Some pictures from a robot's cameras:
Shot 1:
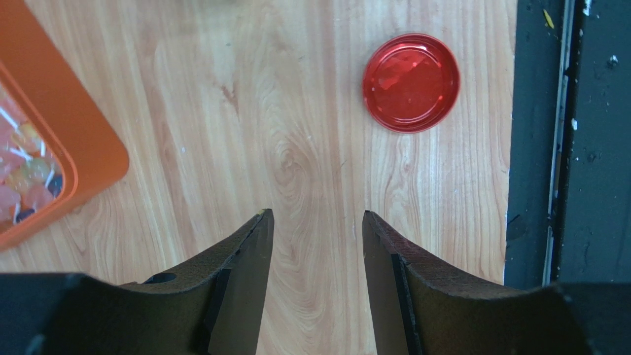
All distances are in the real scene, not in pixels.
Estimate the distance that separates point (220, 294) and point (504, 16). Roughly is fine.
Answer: Approximately 24 centimetres
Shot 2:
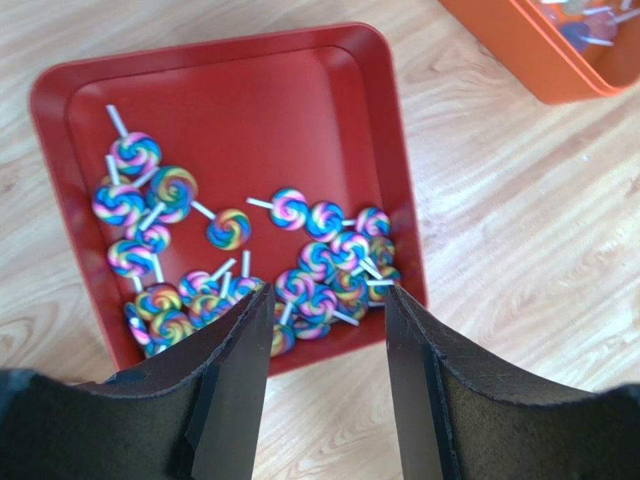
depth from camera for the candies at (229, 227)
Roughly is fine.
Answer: Approximately 29 centimetres
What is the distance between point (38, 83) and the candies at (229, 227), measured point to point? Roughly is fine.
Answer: Approximately 13 centimetres
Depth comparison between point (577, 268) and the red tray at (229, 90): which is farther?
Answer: Point (577, 268)
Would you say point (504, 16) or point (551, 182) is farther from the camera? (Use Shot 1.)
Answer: Point (551, 182)
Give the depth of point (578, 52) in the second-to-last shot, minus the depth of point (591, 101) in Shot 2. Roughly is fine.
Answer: -13 centimetres
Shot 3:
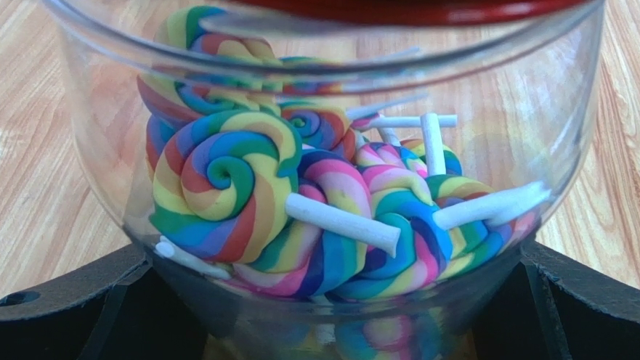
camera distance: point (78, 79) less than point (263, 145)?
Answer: No
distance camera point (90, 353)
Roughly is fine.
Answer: Approximately 7 centimetres
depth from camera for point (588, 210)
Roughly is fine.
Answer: Approximately 16 centimetres
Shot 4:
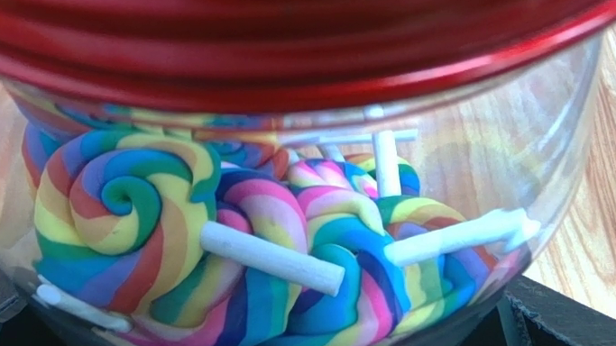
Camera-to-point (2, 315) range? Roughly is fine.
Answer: Approximately 8 centimetres
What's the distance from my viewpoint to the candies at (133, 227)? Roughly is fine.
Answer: Approximately 7 centimetres
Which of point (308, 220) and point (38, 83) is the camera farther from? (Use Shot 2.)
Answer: Point (308, 220)
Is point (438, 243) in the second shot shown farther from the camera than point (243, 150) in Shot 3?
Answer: Yes
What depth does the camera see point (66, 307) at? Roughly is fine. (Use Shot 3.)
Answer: Approximately 7 centimetres
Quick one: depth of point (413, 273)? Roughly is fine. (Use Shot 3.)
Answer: Approximately 7 centimetres
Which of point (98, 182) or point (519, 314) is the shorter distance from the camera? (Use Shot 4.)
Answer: Point (98, 182)
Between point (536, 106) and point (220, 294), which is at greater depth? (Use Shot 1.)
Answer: Point (536, 106)
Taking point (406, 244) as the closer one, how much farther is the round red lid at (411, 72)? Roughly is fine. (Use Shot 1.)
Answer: Approximately 11 centimetres
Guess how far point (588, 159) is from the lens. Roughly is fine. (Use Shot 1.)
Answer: Approximately 23 centimetres
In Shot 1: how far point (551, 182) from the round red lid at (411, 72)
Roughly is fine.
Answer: Approximately 14 centimetres
